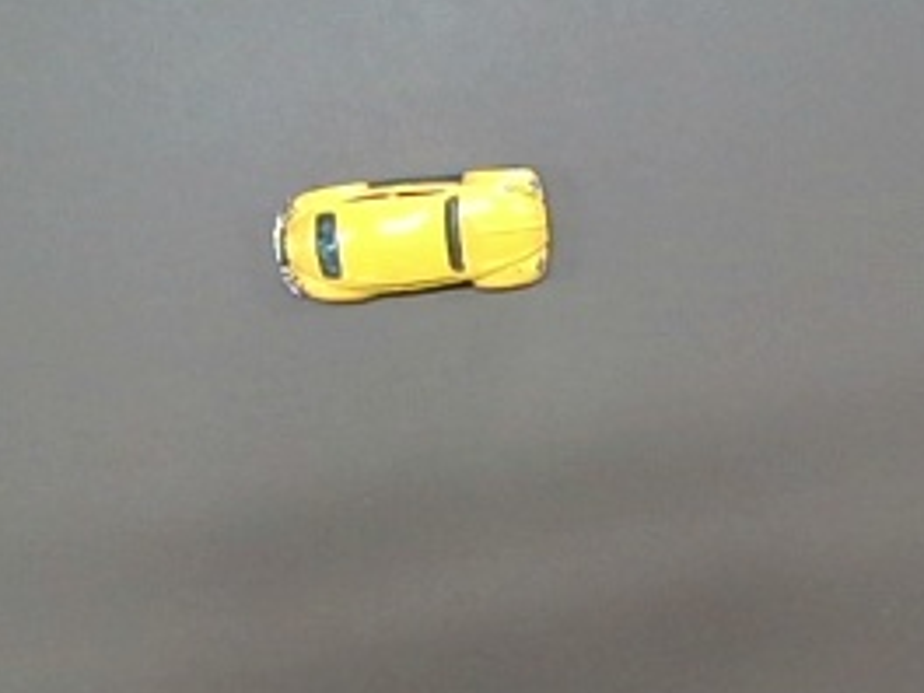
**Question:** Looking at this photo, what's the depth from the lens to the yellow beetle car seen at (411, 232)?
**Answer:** 20.9 inches

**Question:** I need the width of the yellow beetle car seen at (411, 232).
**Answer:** 1.7 inches

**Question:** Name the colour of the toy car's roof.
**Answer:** Bright yellow

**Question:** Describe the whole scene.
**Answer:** A small toy car with a rounded body is seen from above, lying on a plain surface. It sits in the upper part of the view, left of centre, and nothing else is around it.

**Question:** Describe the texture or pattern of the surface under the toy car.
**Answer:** It looks plain and mostly smooth, with soft, faint shading.

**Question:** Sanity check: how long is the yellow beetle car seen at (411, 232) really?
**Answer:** 4.3 inches

